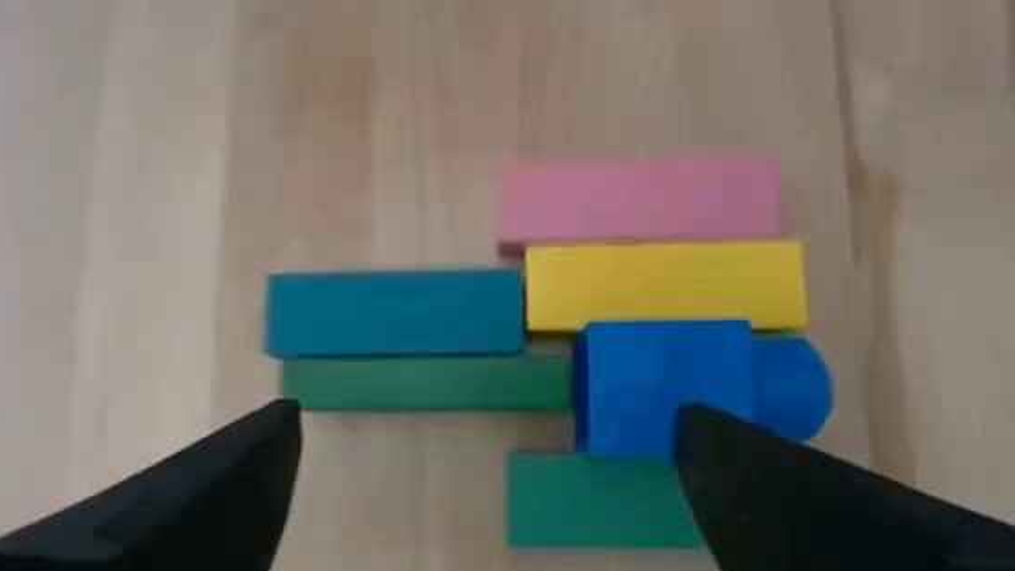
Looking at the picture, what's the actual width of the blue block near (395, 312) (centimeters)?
Around 2.3 centimeters, I'd say.
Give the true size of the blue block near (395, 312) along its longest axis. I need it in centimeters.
Looks like 7.0 centimeters.
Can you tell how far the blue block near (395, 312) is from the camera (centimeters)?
16.1 centimeters or so.
